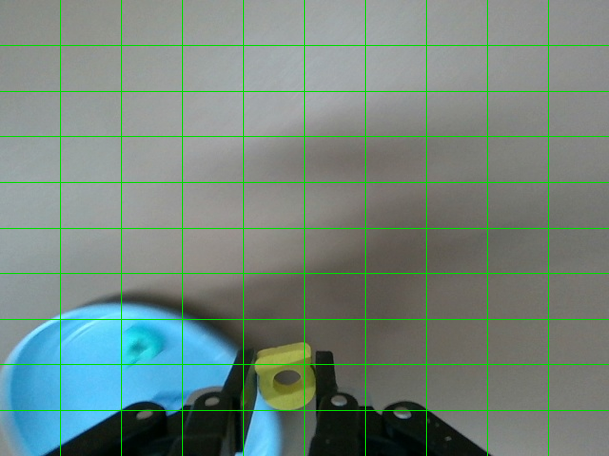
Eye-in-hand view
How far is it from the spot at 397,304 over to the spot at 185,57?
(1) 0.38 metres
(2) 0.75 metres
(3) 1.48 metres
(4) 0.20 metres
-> 4
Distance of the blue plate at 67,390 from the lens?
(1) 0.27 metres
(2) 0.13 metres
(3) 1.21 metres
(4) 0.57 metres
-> 1
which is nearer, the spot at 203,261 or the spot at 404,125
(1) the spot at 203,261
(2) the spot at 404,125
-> 2
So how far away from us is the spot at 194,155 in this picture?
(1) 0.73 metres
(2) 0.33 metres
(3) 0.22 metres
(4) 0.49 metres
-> 3
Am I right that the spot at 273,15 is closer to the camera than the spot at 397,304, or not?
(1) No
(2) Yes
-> 2
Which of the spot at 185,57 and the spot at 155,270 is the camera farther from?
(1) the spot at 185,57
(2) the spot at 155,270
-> 2
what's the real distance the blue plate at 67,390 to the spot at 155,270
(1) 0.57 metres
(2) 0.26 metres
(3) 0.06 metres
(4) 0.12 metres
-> 4
